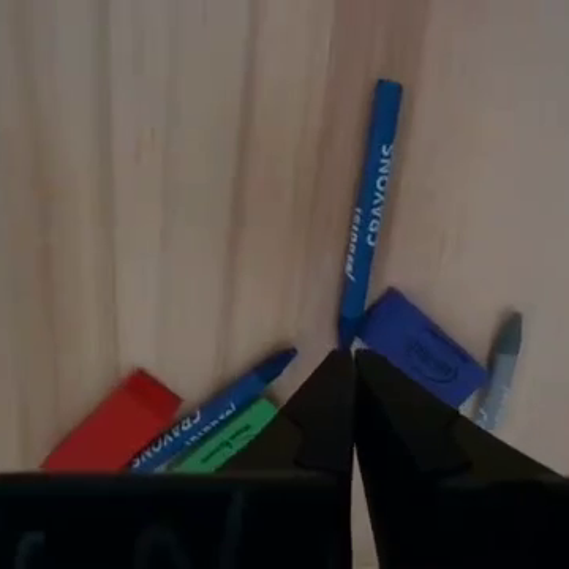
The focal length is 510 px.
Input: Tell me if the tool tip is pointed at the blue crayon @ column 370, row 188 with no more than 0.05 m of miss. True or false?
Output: true
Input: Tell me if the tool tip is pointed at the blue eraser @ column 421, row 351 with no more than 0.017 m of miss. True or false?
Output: false
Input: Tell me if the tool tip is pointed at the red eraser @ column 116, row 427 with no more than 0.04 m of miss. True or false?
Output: false
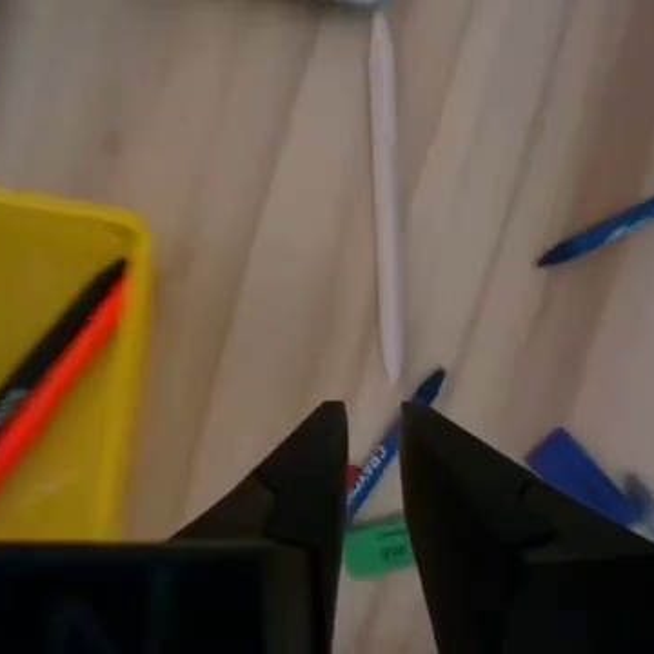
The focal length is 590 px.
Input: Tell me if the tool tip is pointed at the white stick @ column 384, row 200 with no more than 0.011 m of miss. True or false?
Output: false
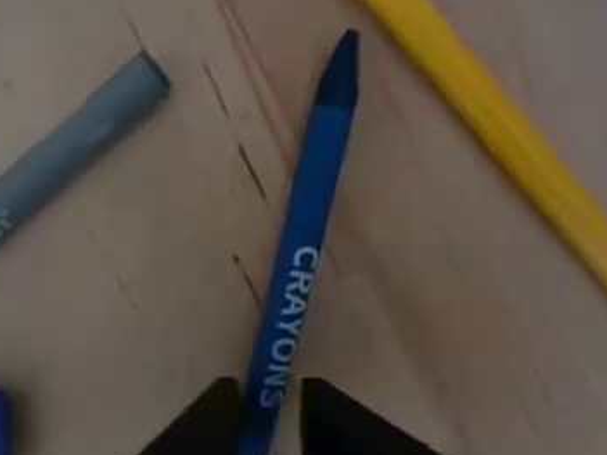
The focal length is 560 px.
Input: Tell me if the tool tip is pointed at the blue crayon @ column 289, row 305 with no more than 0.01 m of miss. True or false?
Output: false
